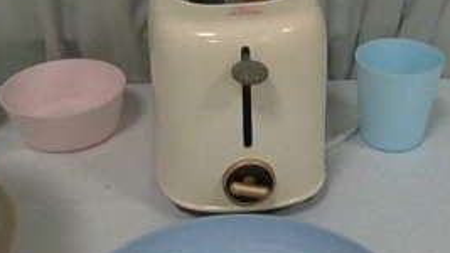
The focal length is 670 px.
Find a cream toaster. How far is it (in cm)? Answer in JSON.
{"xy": [240, 64], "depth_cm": 44.2}
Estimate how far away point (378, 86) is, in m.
0.570
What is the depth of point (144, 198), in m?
0.549
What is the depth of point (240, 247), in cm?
47.2
